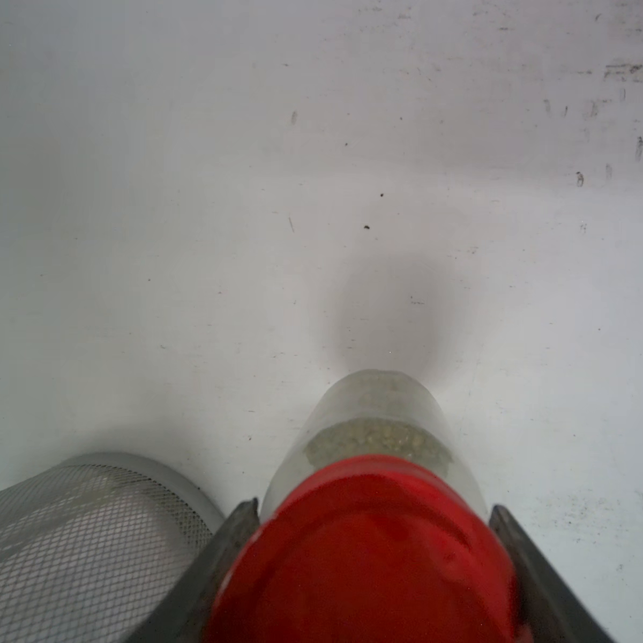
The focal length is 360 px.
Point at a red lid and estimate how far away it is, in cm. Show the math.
Location: (296, 590)
Edge pixels: (244, 548), (503, 548)
Size in pixels = 503 - 244 = 259 px
True size ≈ 5.0 cm
Distance = focal length · true size / size in pixels = 360 · 5.0 / 259 = 6.9 cm
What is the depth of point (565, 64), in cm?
22.6
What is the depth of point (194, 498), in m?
0.247
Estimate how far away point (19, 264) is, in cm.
25.0
